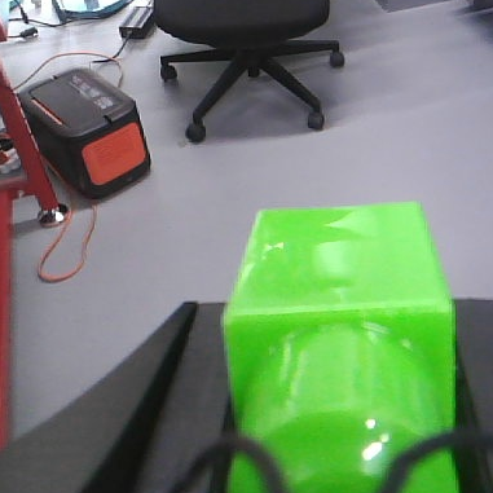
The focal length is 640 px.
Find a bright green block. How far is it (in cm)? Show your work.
Pixel: (340, 312)
Opposite edges: (228, 359), (453, 348)
Size in the image = √((453 − 228)² + (359 − 348)²) = 225 px
Real size ≈ 3.3 cm
Depth = focal length × real size ÷ size in the image = 640 × 3.3 ÷ 225 = 9.4 cm
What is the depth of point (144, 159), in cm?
179.3
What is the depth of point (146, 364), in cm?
9.3
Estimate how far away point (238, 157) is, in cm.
188.4
